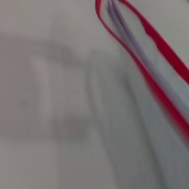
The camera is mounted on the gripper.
Distance of the surface at (125, 155) from the lens? Measure in millimetres.
346 mm
How far into the scene is the surface at (7, 77), counting from the camera? Measure in millimetres.
363 mm
Give the depth of the zipper seen at (172, 100) relative to the camera. Measure in millimetres.
396 mm
What distance is there between the surface at (184, 119) and the zipper seen at (172, 100)? Measure in millimetres.
18 mm
As seen in the photo, which lies farther from the camera: the surface at (72, 138) or the surface at (153, 41)?
the surface at (153, 41)
Estimate depth: the surface at (100, 125). Measure in millimetres.
358 mm
